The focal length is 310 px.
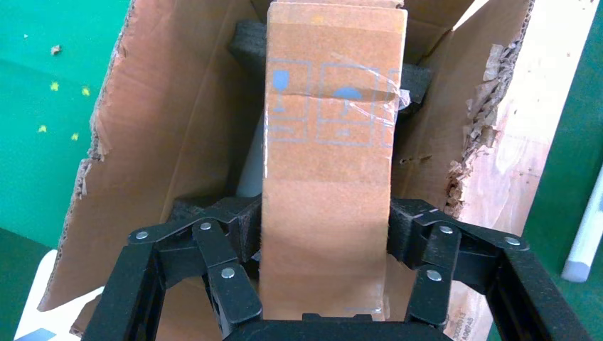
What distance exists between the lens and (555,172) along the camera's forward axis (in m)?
0.414

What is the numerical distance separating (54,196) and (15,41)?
0.251m

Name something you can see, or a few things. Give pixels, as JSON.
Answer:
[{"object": "cardboard box", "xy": [328, 155]}, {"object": "carton", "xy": [163, 135]}]

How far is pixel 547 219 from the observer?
420 mm

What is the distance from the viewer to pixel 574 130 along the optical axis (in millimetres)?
405

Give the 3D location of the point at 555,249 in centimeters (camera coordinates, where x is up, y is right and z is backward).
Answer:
(-10.4, 34.6, -42.3)

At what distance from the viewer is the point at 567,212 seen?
0.416 meters

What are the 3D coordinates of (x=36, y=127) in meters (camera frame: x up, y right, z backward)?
(0.075, -0.429, -0.493)

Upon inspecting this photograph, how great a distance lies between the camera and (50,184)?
0.498 metres

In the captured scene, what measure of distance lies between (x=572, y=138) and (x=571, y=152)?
19mm

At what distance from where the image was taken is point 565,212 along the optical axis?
416 millimetres

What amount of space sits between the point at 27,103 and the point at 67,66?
0.092 m

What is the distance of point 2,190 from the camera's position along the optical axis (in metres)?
0.507

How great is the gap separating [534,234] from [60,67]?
746 mm

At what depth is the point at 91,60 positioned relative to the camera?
47.5cm
